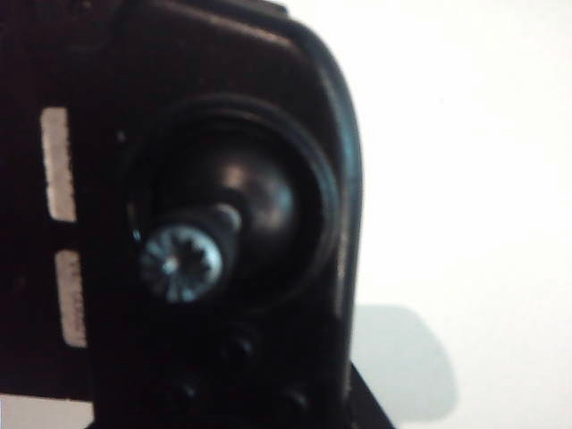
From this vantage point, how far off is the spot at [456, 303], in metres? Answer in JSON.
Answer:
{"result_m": 0.104}
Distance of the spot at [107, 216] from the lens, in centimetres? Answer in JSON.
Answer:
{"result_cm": 6.1}
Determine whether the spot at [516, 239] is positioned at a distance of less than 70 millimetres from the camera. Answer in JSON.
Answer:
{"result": false}
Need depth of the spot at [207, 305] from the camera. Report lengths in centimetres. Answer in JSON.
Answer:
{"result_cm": 6.0}
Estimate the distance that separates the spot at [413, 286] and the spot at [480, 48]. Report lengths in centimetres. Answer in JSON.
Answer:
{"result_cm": 5.6}
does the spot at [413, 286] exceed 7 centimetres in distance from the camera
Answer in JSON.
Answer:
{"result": true}
